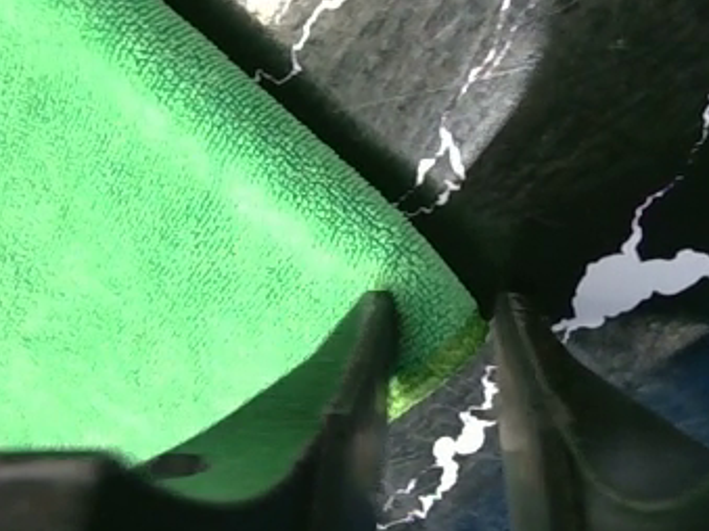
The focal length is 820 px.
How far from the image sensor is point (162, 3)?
0.15 metres

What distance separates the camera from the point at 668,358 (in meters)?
0.14

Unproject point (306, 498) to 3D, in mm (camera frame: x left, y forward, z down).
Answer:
(4, 70, 19)

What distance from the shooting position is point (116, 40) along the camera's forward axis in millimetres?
147

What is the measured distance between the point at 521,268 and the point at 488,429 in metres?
0.04

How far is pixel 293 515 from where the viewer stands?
65mm

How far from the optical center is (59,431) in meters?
0.23

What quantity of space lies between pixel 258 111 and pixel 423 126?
0.03 meters

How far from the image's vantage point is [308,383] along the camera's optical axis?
0.10 m

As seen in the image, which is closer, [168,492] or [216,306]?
[168,492]

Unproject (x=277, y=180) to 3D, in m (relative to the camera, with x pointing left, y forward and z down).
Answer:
(0.013, 0.148, -0.015)

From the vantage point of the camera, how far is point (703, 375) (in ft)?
0.45

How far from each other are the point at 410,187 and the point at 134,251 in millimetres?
67

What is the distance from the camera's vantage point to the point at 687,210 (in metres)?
0.12

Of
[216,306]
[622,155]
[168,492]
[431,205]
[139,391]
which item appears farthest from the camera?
[139,391]

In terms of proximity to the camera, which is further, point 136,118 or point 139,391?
point 139,391

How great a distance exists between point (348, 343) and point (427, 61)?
4.9cm

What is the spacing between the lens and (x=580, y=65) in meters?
0.12

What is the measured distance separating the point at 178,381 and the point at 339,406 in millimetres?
110

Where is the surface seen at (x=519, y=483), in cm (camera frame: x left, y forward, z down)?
(-2.3, 11.5, 3.0)

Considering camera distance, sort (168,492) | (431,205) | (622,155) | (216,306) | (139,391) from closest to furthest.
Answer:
(168,492)
(622,155)
(431,205)
(216,306)
(139,391)
